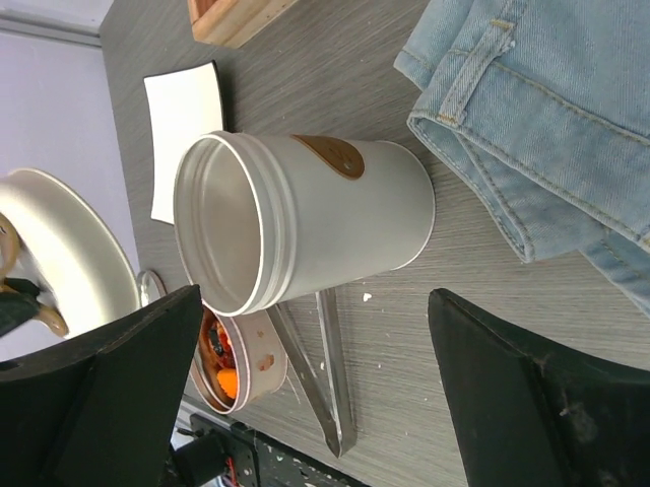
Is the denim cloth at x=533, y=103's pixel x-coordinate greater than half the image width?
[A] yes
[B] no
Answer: [A] yes
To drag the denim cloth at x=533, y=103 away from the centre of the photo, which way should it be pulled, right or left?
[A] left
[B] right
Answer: [B] right
